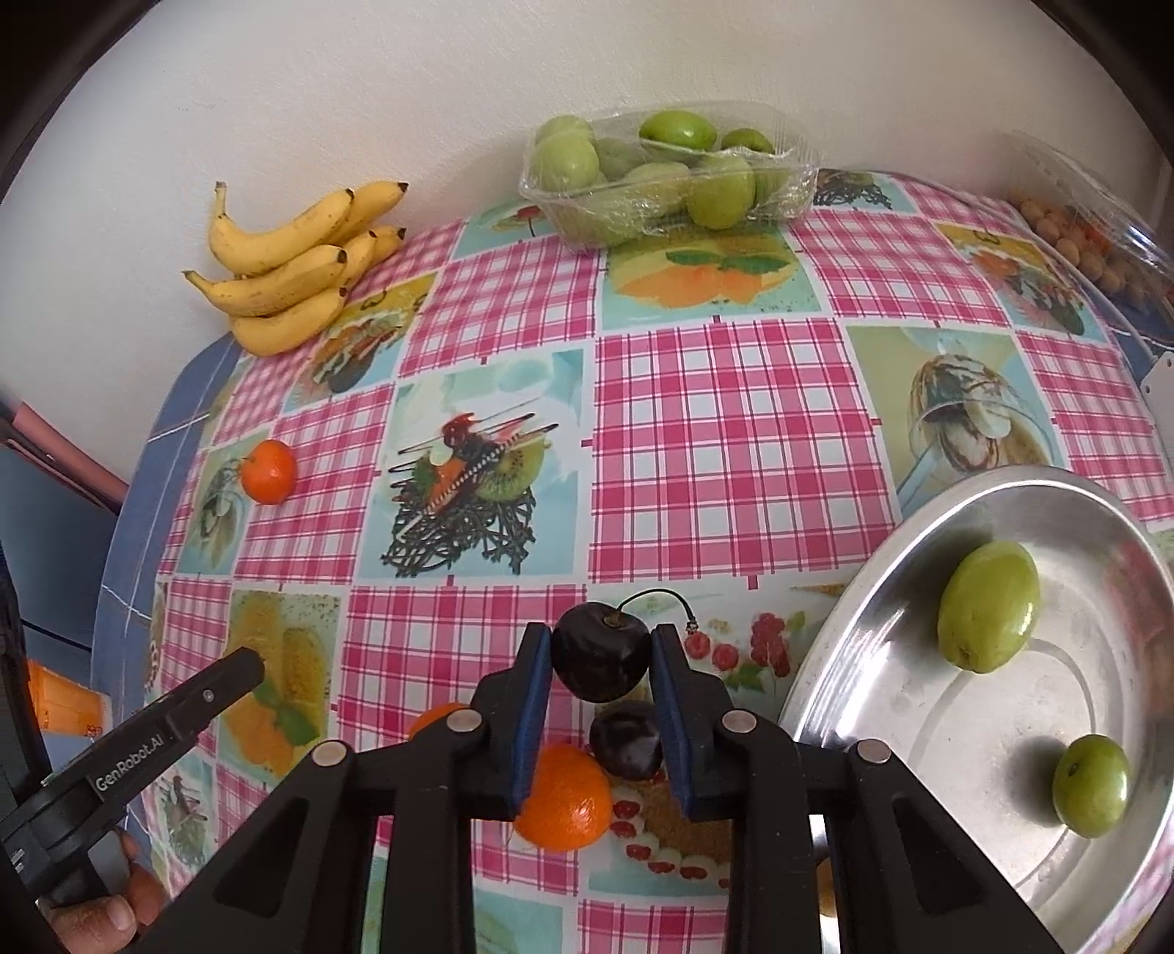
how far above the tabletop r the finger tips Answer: The tips are 3.1 centimetres up.
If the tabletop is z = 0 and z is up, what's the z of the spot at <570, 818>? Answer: Its height is 3.0 centimetres.
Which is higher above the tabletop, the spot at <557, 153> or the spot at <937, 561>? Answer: The spot at <557, 153> is higher.
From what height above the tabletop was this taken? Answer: The camera is at 16.1 centimetres.
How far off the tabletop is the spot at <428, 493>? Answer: It's 0.0 centimetres up.
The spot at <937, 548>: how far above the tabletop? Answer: Its height is 2.3 centimetres.
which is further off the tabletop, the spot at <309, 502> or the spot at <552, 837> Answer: The spot at <552, 837> is higher.
